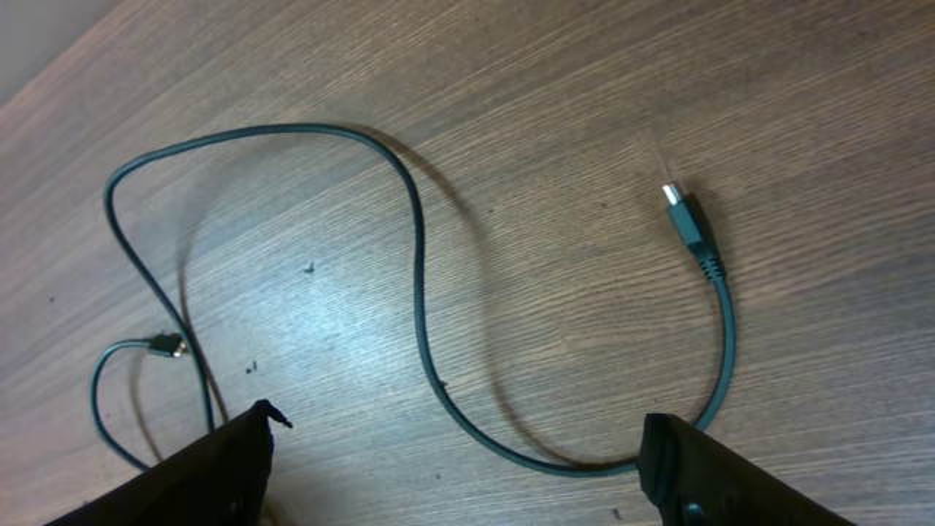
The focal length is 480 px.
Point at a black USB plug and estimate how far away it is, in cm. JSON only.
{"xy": [687, 214], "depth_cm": 22.1}
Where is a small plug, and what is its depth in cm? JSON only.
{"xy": [167, 344], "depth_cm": 36.5}
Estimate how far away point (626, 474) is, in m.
0.248
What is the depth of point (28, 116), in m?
0.430
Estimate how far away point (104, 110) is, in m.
0.393
